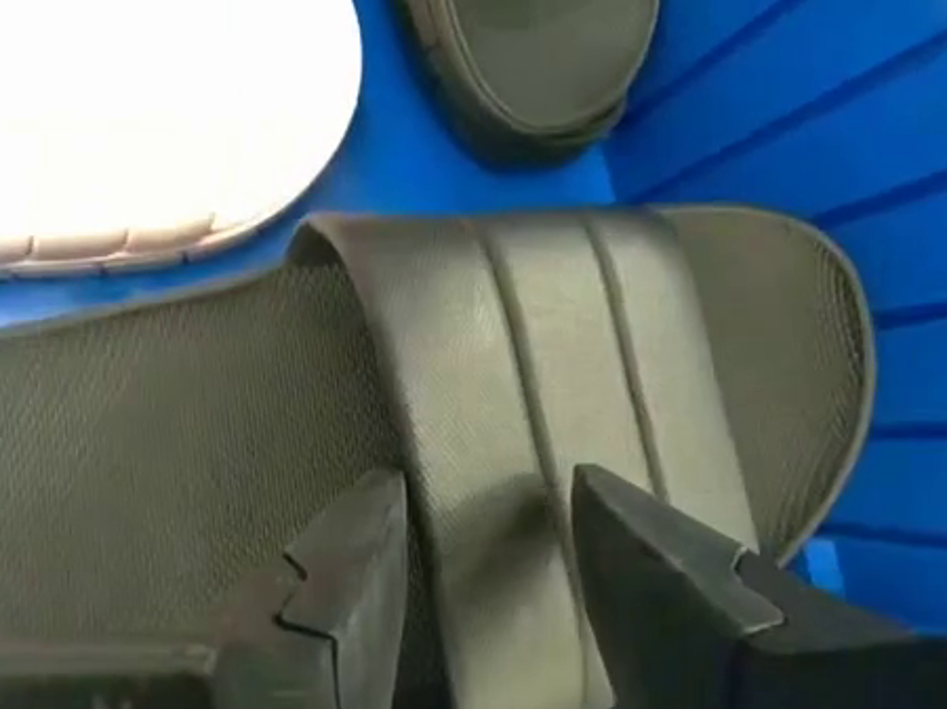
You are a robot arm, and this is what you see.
Q: What distance along the pointing axis separates the jaws from the black slide near column 531, row 62? No need to be exact.
A: 14 cm
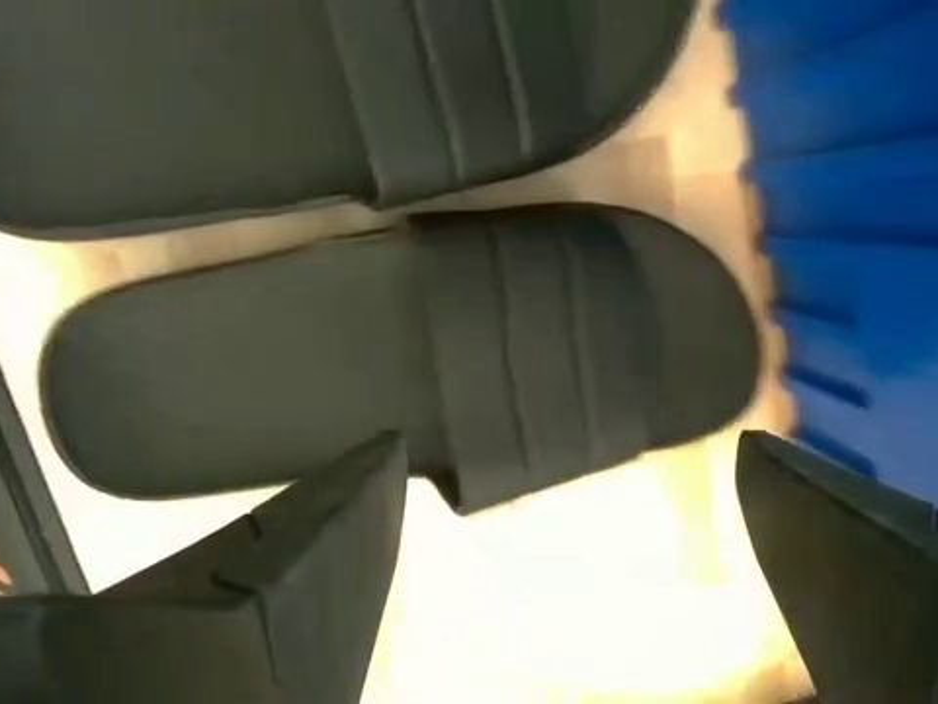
Q: What distance along the pointing axis separates the jaws from the black slide near column 528, row 335? No need to be exact.
A: 12 cm
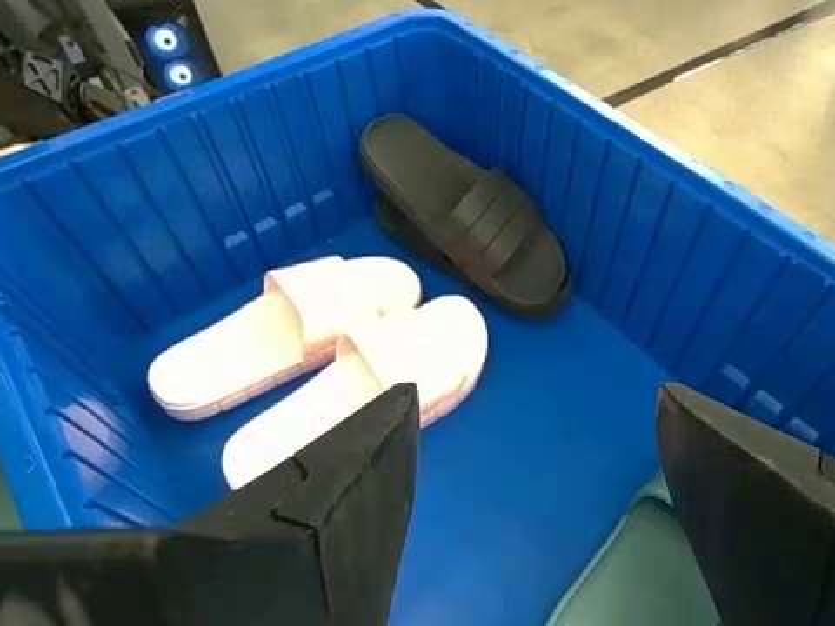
Q: What distance along the pointing axis separates the jaws from the black slide near column 456, row 211? No need to be exact.
A: 40 cm
